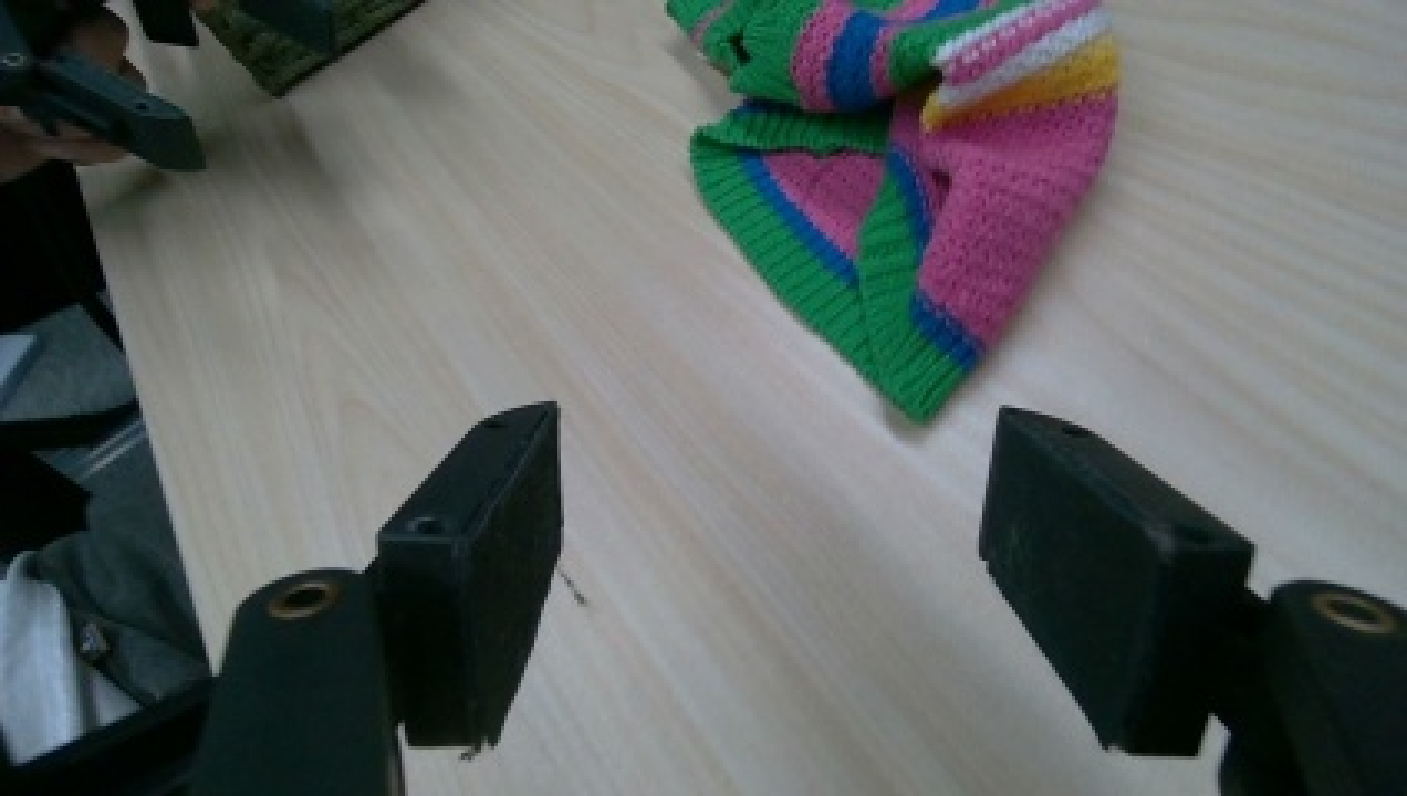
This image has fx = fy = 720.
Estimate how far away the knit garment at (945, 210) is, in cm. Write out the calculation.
True span ≈ 10.9 cm
Edges: (711, 210), (1073, 210)
Span in the image = 1073 - 711 = 362 px
Distance = focal length * true span / span in the image = 720 * 10.9 / 362 = 21.7 cm
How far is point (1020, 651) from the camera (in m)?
0.157
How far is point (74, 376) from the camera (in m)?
1.346
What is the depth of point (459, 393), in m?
0.236
